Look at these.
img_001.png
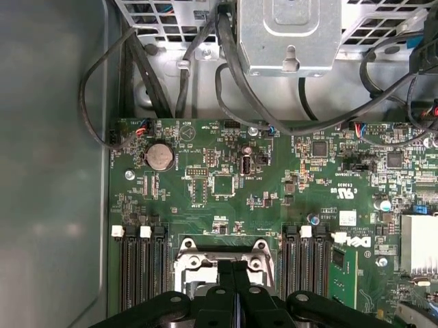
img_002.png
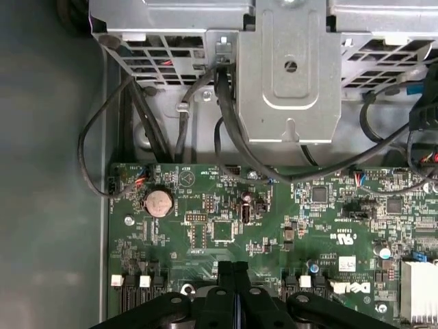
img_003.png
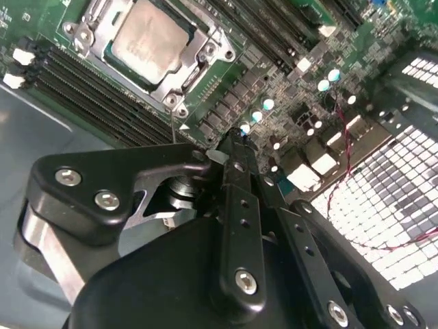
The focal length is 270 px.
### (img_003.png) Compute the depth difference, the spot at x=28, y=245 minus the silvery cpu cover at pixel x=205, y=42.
Something like -10 centimetres.

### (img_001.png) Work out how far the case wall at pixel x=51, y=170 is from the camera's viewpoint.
About 14 centimetres.

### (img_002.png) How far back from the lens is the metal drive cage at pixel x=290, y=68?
About 13 centimetres.

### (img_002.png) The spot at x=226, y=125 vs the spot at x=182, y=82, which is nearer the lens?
The nearer one is the spot at x=226, y=125.

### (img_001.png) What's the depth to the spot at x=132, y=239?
I'd estimate 20 centimetres.

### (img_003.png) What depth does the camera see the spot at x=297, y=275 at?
Roughly 7 centimetres from the viewpoint.

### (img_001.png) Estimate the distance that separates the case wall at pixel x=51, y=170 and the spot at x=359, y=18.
About 21 centimetres.

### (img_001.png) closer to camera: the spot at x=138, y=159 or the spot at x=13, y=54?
The spot at x=13, y=54 is in front.

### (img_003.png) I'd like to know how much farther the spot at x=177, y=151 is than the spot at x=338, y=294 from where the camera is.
Roughly 4 centimetres farther from the camera.

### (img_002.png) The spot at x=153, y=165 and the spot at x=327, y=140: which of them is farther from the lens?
The spot at x=153, y=165 is more distant.

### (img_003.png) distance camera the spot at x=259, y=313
Around 6 centimetres.

